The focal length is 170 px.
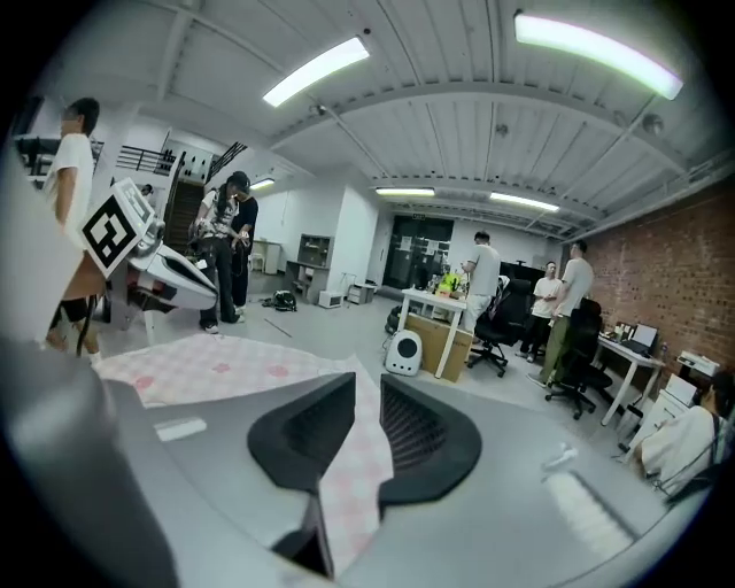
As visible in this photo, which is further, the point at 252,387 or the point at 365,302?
the point at 365,302

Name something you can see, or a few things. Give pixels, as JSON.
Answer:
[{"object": "cloth", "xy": [356, 472]}]

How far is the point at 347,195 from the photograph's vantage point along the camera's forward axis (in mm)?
3014

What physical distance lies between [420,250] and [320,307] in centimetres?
307.0

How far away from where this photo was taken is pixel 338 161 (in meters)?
2.806

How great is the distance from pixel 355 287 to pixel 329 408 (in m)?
3.603

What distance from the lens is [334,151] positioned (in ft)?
8.082

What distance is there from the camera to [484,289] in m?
1.719

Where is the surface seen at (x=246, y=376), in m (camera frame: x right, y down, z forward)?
(-0.233, 0.156, 0.264)

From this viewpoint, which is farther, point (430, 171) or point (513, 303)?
point (430, 171)

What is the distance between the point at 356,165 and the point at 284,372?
3.661 metres

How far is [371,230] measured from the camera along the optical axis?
13.231ft

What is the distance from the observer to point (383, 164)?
8.980 ft

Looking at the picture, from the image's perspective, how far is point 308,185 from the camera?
3.301 meters

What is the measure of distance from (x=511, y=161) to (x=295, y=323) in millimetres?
3689

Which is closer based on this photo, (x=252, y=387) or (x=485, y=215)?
(x=252, y=387)

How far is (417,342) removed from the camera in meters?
1.516

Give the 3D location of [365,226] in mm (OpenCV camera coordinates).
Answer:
(-153, -1471, 3791)
